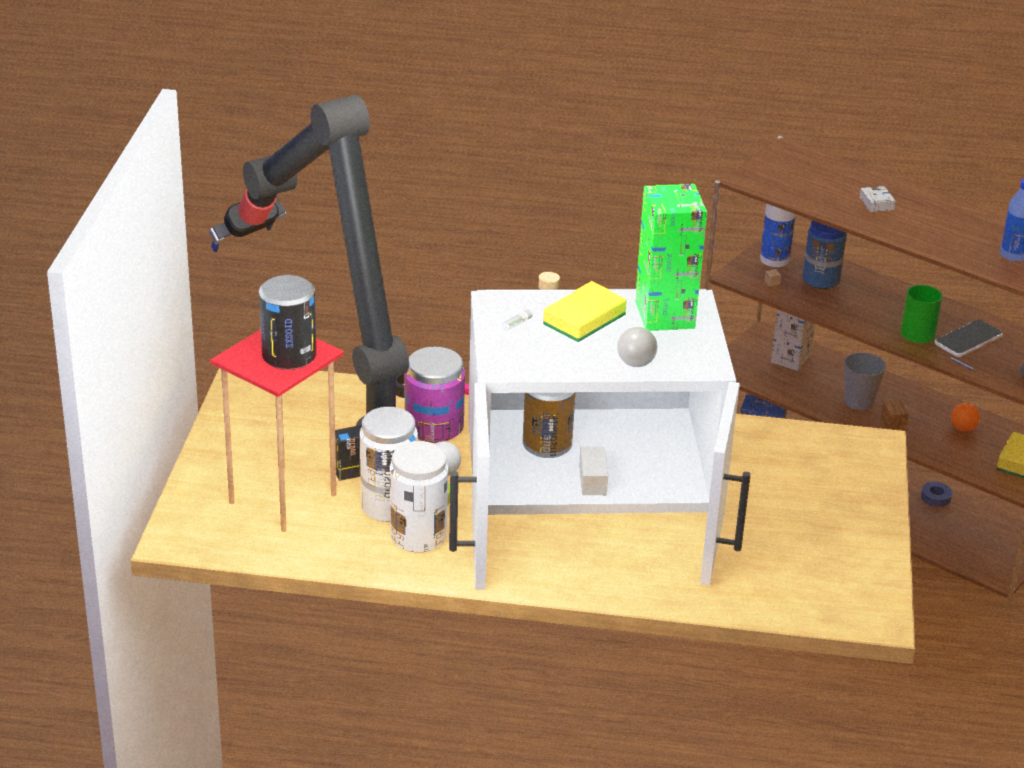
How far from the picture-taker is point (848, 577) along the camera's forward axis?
279.6 cm

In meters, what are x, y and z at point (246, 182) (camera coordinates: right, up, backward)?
(-0.402, 0.305, -3.061)

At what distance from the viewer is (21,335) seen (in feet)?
16.13

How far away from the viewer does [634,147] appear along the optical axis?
19.113 feet

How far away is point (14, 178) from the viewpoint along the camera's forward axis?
556.0 cm

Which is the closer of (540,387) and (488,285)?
(540,387)

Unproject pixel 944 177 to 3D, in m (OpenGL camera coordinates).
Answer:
(1.226, 0.586, -5.735)

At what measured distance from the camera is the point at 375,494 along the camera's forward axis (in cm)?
283.4

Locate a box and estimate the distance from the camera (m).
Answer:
(670, 257), 2.809 m

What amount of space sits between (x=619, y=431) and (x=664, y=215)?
1.329 feet

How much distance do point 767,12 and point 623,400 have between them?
383.4 centimetres

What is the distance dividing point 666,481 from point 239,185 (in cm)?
288.9

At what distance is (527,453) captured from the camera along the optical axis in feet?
9.78

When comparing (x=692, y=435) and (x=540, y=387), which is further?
(x=692, y=435)

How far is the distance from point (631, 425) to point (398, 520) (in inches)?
17.54

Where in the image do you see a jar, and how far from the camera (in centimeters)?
[418, 497], 274.9 centimeters

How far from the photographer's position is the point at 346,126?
9.181 feet

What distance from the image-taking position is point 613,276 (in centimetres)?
523.2

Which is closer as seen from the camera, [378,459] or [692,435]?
[378,459]
